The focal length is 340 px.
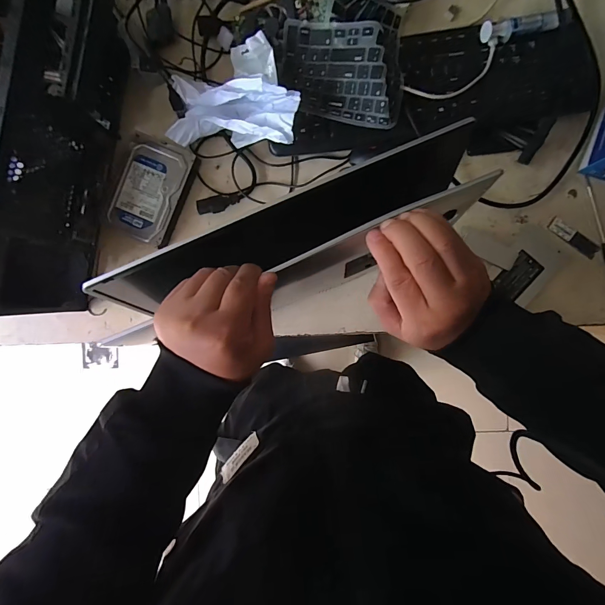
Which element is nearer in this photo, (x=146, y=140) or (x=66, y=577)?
(x=66, y=577)

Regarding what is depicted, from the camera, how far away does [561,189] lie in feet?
1.563

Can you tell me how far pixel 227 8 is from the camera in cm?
46.0

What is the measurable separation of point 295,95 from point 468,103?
222 millimetres

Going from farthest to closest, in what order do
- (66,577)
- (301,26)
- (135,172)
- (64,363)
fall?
(64,363) → (135,172) → (301,26) → (66,577)

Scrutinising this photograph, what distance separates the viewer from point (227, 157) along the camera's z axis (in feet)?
1.610

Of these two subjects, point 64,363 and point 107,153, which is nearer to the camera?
point 107,153

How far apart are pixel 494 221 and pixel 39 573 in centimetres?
58.8

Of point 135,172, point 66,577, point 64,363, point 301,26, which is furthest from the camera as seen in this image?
point 64,363

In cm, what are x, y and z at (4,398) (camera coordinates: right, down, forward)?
(-139.1, 44.8, 158.3)

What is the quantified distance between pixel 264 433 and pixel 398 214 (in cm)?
25.7

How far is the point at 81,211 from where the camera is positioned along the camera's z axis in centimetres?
45.9

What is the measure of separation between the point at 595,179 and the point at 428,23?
318mm

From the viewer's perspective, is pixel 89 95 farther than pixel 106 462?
Yes

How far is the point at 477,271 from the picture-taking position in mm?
254

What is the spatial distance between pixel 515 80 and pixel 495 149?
0.270ft

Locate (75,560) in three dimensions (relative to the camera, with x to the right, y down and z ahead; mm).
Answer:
(-143, 163, 213)

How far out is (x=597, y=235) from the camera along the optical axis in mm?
476

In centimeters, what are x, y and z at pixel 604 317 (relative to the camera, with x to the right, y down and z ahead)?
(42.8, 2.1, 48.1)

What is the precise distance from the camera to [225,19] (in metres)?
0.465

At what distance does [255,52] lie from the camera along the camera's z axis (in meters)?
0.429

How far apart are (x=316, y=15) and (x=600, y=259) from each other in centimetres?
50.6

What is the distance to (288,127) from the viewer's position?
420 millimetres
